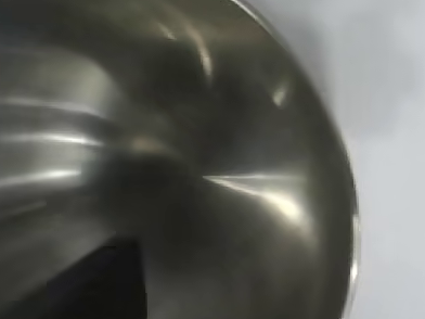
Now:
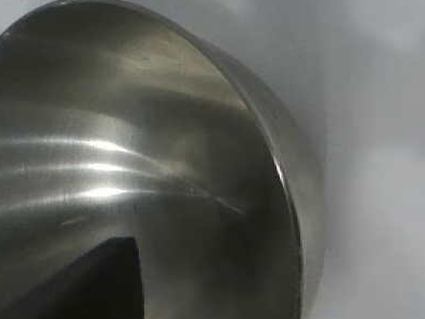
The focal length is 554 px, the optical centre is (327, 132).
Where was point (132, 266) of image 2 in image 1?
on the gripper
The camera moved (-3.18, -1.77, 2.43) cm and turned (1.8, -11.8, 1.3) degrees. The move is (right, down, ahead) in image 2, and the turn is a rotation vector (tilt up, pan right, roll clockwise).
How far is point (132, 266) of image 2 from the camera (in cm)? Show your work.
Same point in image 1: it moves with the camera, so can't triangulate
Estimated depth ≈ 11.7 cm
